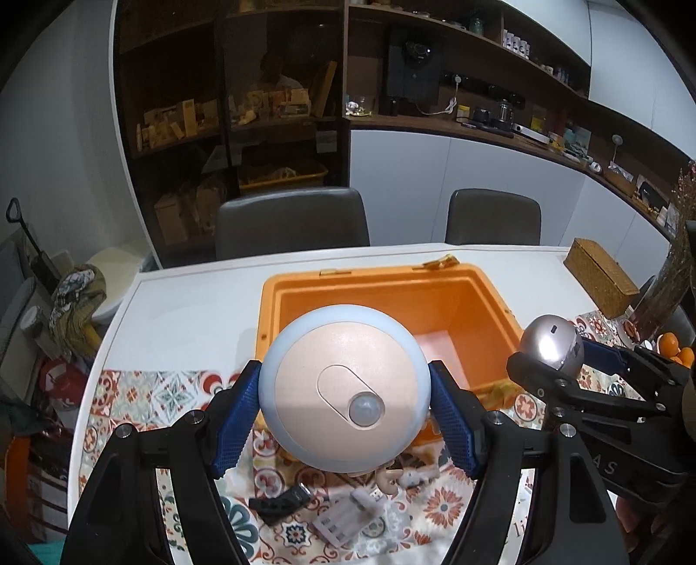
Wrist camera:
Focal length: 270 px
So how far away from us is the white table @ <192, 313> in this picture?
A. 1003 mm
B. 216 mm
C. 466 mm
C
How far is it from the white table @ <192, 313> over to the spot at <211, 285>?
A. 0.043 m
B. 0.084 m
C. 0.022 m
B
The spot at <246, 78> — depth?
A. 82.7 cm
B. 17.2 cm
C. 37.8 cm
A
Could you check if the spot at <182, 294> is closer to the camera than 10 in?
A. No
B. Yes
A
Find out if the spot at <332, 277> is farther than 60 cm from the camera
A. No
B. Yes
A
